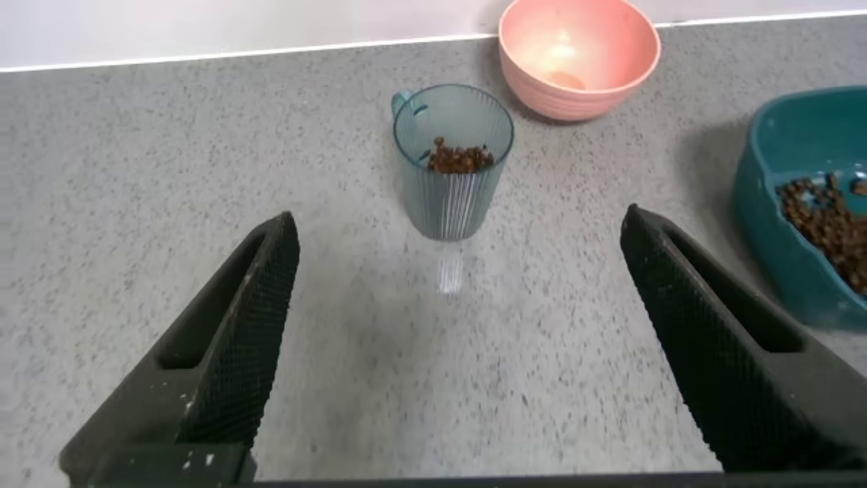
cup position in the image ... 454,183
